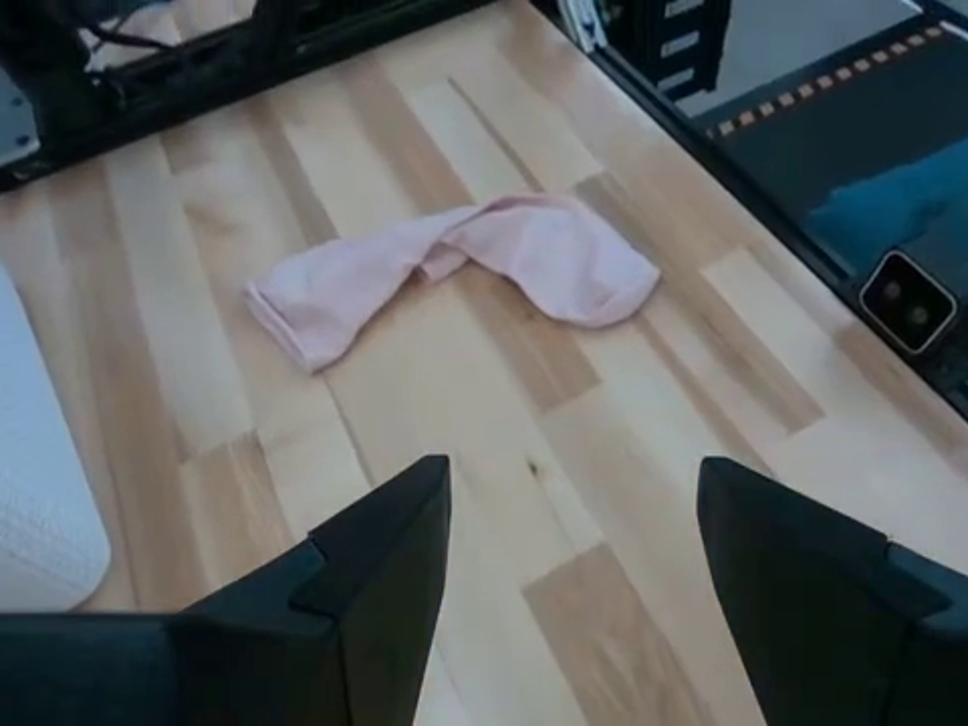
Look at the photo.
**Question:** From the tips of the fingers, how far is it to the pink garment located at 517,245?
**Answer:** 305 millimeters

